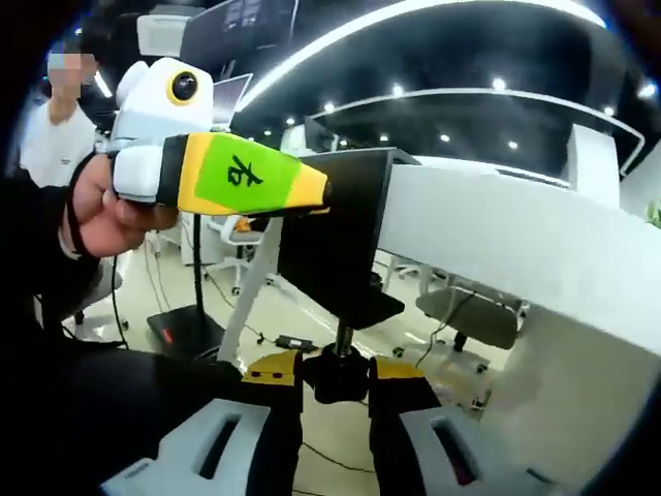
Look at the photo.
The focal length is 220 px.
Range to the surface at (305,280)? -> The camera is 0.079 m from the surface at (305,280).
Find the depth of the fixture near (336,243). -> I'd estimate 0.067 m.
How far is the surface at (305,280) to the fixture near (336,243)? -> Around 0.021 m.
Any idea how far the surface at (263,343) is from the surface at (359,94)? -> Around 3.900 m.
